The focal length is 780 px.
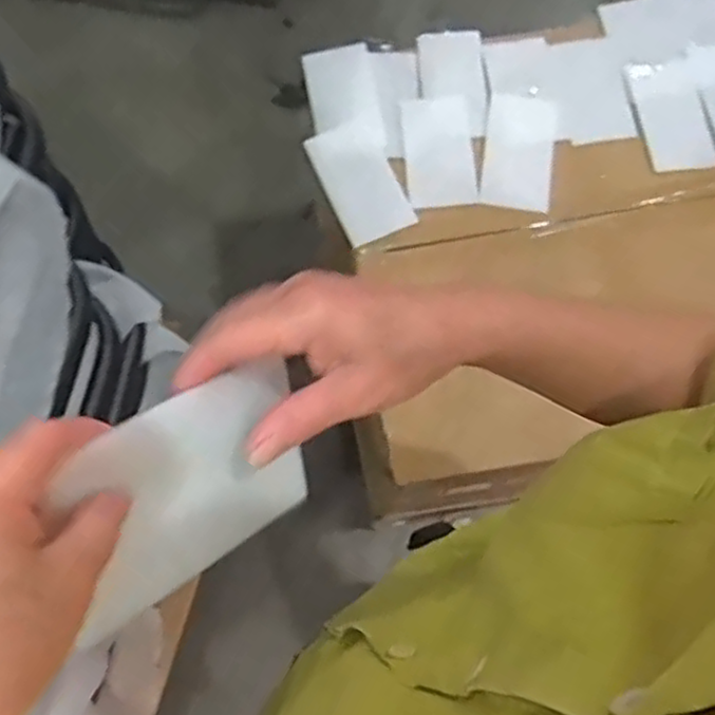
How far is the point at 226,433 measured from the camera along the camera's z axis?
356 millimetres

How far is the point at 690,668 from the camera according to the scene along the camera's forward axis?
0.20 metres

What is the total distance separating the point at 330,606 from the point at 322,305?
1.11m

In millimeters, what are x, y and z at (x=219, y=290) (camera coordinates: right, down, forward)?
(-303, -145, 1695)

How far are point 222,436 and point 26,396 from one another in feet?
1.00

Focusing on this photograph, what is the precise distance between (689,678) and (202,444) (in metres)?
0.22

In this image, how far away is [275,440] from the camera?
332 millimetres

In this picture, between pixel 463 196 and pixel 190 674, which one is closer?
pixel 463 196

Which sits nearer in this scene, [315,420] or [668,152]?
[315,420]

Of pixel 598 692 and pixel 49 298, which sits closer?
pixel 598 692

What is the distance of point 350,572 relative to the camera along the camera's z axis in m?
1.35

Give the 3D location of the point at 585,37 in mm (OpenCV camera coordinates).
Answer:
(285, -400, 987)

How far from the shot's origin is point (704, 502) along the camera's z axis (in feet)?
0.84

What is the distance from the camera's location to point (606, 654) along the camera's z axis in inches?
8.99

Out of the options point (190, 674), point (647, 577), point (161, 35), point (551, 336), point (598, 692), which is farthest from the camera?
point (161, 35)

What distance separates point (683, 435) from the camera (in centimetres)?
28.6

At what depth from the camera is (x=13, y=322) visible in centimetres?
60.5

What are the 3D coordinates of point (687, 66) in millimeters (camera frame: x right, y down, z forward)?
(396, -351, 953)

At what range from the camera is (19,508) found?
249 millimetres

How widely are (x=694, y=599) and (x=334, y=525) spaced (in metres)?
1.14

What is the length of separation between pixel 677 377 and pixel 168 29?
5.085 feet

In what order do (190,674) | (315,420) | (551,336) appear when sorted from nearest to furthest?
(315,420)
(551,336)
(190,674)

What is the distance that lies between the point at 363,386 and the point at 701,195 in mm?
743
